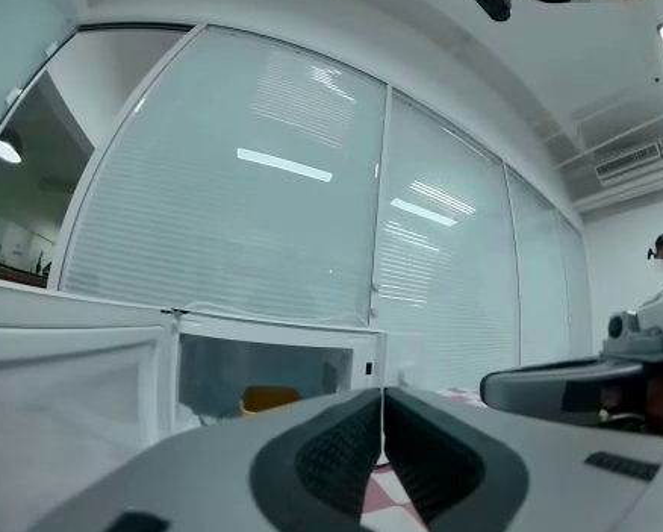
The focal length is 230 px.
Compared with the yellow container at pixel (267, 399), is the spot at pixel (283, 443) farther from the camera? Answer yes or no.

no

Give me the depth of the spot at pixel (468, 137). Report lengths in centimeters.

130.3 centimeters

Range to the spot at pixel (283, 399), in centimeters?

46.5 centimeters

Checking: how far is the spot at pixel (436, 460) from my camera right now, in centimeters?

5.5 centimeters

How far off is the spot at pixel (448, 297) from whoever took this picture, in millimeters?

943 millimeters

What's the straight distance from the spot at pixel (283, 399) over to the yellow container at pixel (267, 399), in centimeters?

3.6 centimeters

